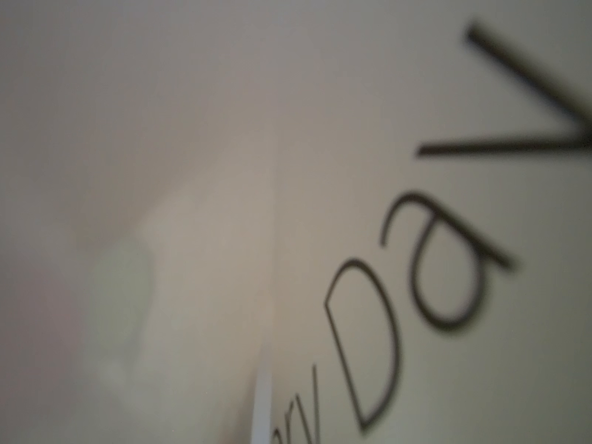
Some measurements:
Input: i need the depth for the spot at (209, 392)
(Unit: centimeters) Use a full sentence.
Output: The camera sees the spot at (209, 392) at a depth of 15.2 centimeters.
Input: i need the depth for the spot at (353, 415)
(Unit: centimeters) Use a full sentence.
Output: The camera sees the spot at (353, 415) at a depth of 6.4 centimeters.
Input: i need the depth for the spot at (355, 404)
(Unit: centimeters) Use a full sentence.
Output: The camera sees the spot at (355, 404) at a depth of 6.7 centimeters.
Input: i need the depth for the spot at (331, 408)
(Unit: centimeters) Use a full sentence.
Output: The camera sees the spot at (331, 408) at a depth of 7.7 centimeters.
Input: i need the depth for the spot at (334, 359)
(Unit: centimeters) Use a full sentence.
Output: The camera sees the spot at (334, 359) at a depth of 7.4 centimeters.
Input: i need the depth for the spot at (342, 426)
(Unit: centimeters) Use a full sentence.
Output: The camera sees the spot at (342, 426) at a depth of 6.7 centimeters.
